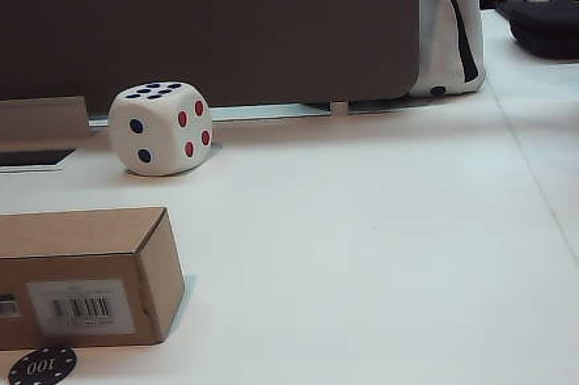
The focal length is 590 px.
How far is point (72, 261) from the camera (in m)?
0.353
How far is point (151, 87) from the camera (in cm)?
65.0
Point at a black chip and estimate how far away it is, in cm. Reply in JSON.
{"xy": [45, 367], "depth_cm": 36.4}
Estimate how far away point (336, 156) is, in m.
0.646
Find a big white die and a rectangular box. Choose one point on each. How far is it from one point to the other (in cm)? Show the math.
Big white die: pixel (157, 119), depth ≈ 60.0 cm
Rectangular box: pixel (74, 276), depth ≈ 35.7 cm
Gap in the image plane ≈ 13.9 cm
Depth gap = 60.0 - 35.7 = 24.3 cm
Distance = sqrt(gap in the image plane^2 + depth gap^2) = sqrt(13.9^2 + 24.3^2) = 28.0 cm
